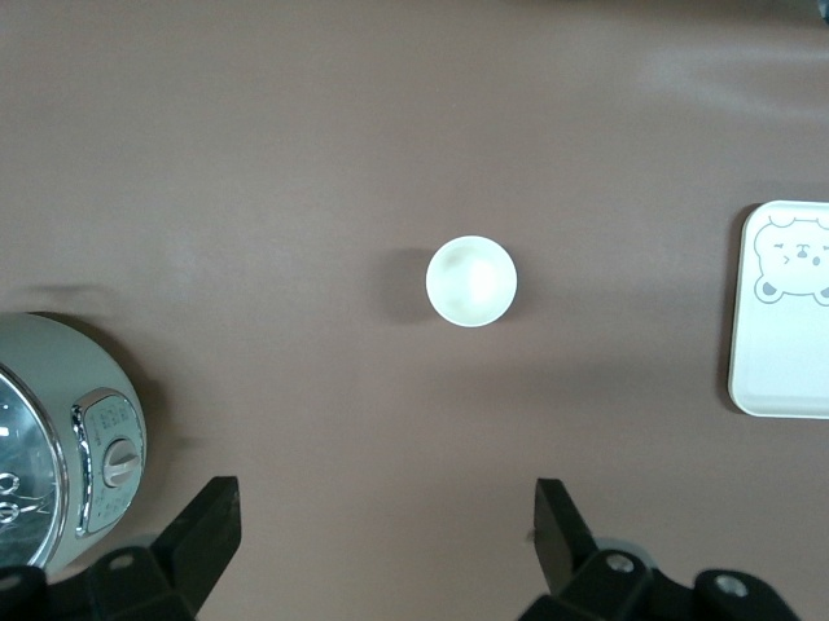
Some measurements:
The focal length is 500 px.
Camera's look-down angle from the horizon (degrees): 86°
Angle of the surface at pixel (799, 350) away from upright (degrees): 89°
